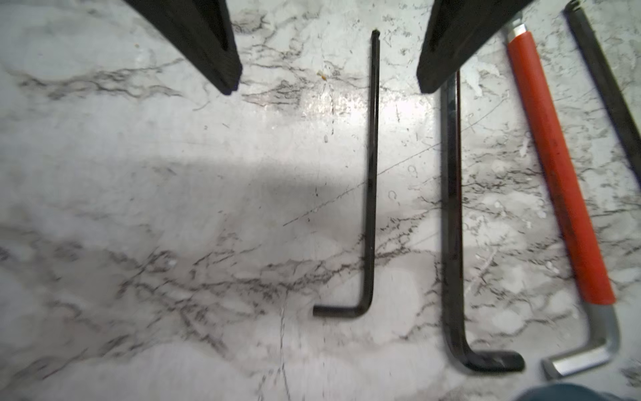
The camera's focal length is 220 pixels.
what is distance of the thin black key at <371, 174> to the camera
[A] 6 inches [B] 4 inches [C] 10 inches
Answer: A
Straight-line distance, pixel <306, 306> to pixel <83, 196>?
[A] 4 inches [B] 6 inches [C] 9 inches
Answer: B
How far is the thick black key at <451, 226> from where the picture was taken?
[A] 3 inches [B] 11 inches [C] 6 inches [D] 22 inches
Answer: C
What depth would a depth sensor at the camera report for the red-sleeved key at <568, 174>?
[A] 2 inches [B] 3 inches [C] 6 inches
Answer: C
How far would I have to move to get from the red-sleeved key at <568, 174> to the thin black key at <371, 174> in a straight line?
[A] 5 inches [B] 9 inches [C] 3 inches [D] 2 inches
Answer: A
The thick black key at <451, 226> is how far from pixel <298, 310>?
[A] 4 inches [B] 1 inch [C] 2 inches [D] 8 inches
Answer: A
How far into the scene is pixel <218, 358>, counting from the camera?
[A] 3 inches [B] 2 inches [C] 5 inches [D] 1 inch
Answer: C
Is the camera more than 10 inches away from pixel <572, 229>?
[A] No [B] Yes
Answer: A
